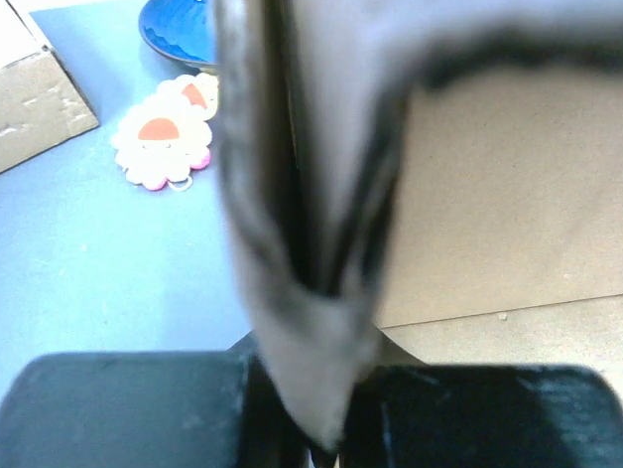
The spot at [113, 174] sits 10.7 inches from the camera.
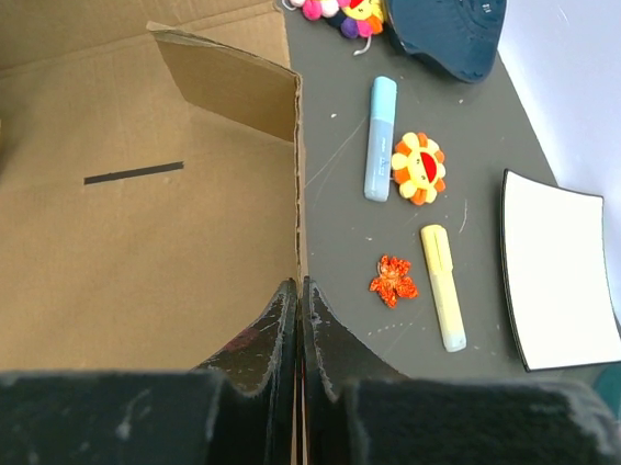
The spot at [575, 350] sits 19.1 inches from the camera.
